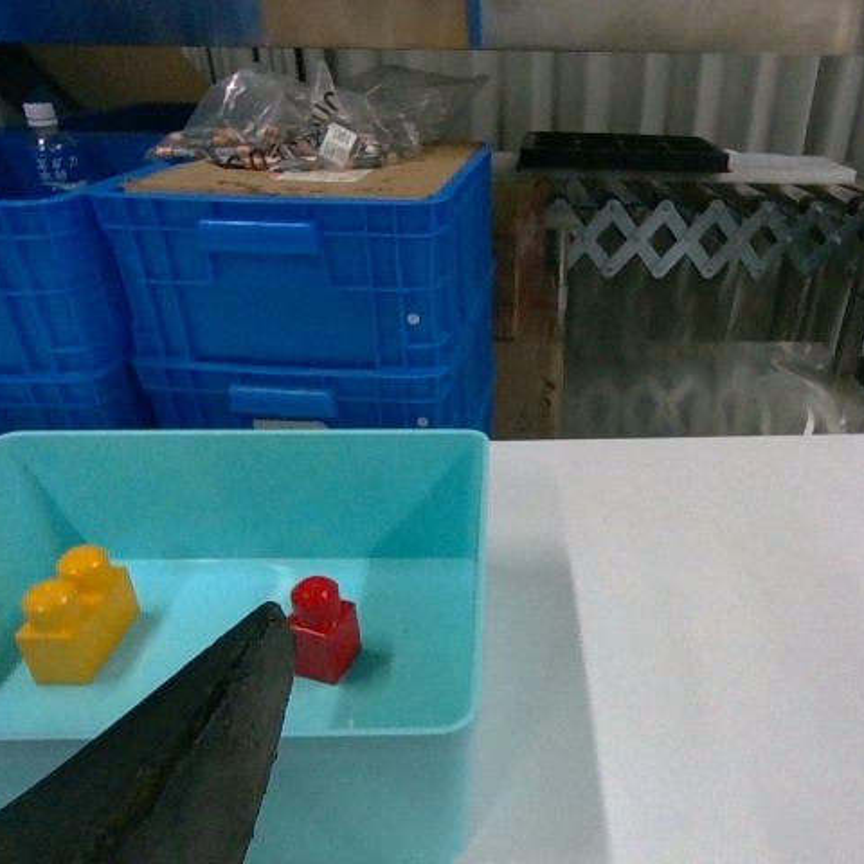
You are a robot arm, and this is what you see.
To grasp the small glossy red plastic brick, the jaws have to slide left.
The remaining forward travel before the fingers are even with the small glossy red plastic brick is 8.4 inches.
